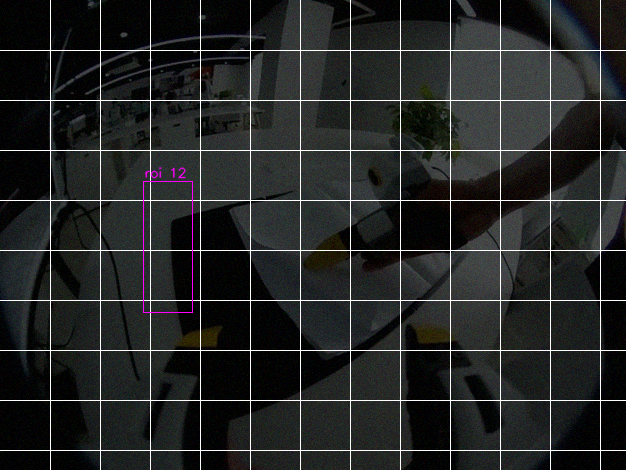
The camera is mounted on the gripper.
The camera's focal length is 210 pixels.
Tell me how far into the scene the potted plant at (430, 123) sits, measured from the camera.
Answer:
0.69 m
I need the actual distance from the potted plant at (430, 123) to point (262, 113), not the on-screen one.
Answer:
2.66 m
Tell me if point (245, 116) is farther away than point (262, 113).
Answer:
yes
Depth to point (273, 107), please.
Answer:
2.37 m
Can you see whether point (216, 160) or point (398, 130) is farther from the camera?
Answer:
point (398, 130)
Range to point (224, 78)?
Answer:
4.88 m
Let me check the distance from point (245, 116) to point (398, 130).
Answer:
3.38 m
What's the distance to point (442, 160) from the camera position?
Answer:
1.07 m
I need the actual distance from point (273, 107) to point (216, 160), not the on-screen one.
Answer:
2.38 m
